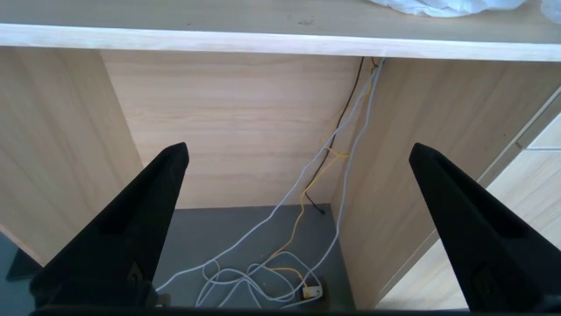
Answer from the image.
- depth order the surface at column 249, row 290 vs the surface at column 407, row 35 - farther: the surface at column 249, row 290
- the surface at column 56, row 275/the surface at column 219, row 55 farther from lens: the surface at column 219, row 55
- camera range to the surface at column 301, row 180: 1118 mm
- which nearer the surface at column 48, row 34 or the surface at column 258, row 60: the surface at column 48, row 34
